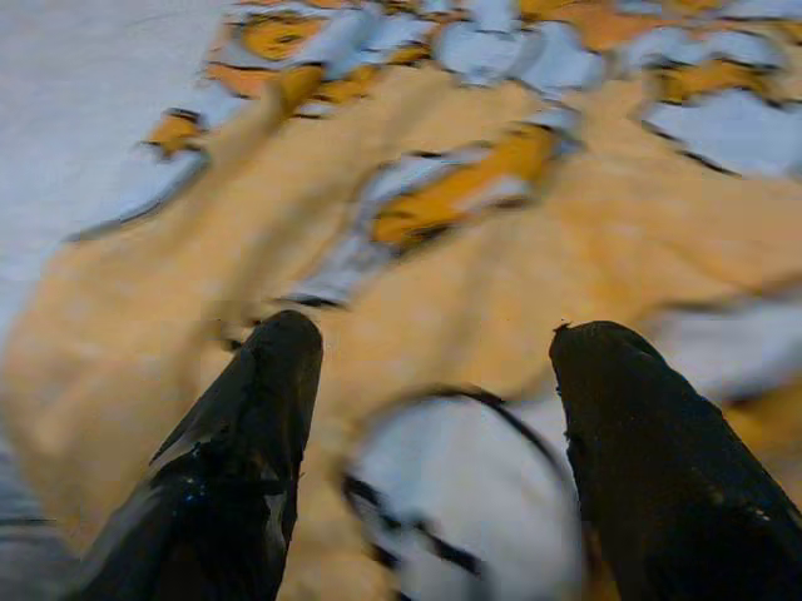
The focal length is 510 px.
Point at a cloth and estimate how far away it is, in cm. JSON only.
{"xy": [446, 178], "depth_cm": 32.9}
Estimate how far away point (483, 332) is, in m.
0.229
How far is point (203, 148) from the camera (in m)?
0.344
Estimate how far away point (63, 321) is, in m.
0.261
